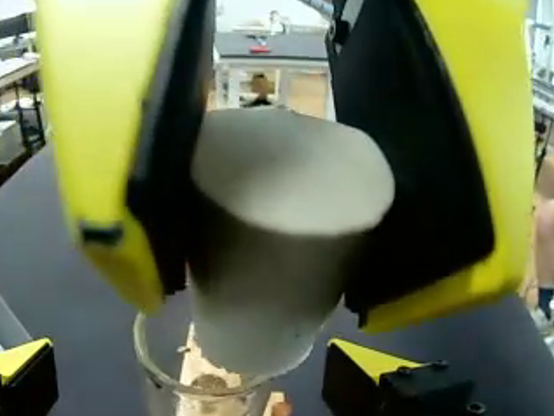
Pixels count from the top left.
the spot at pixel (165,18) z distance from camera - 0.06 m
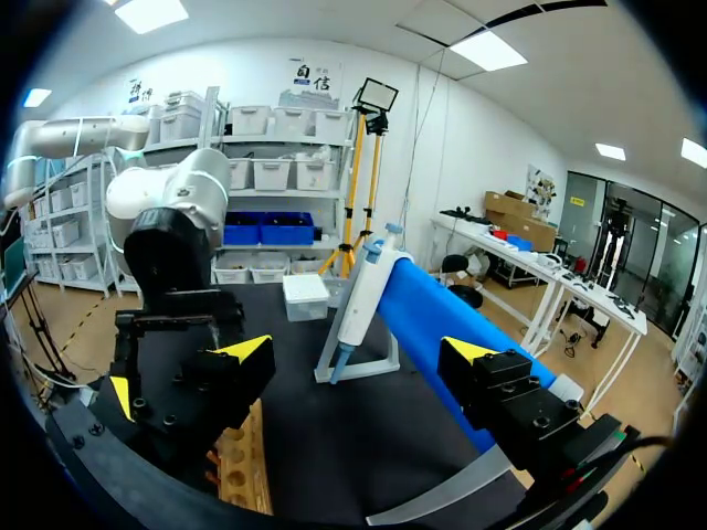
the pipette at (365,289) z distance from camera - 0.24 m
